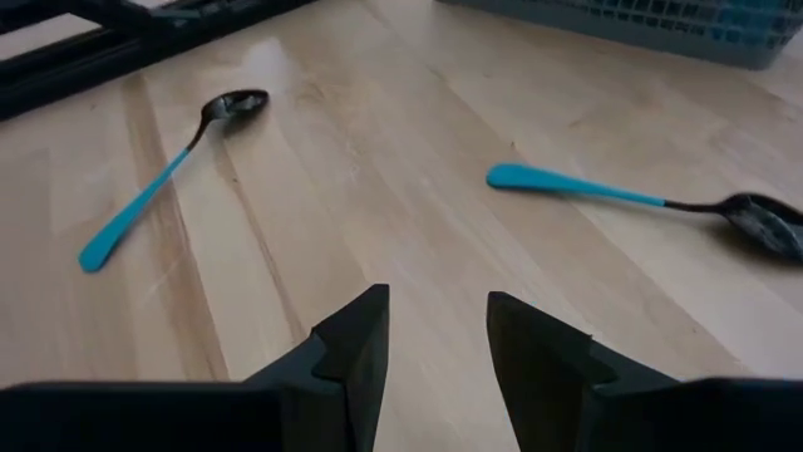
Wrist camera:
The approach depth from the fingertips to the spoon seen at (239, 106) is about 26.2 cm.
To line up with the light-blue handle seen at (93, 256), the gripper must shift left.
The horizontal and vertical correction to target the basket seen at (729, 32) is 23.6 cm right and 8.8 cm up.
Measured along the approach axis, the fingertips are short of the basket by 24.4 cm.
